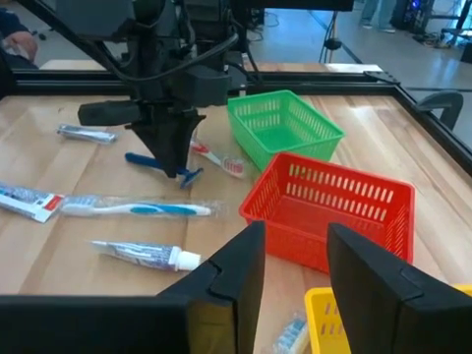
- the white toothpaste tube at <33, 203> L-R distance from jaws: Left 0.271 m
- the yellow basket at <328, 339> depth from viewpoint: 0.249 m
- the yellow basket alignment move from the gripper axis: Right 0.033 m, then down 0.150 m
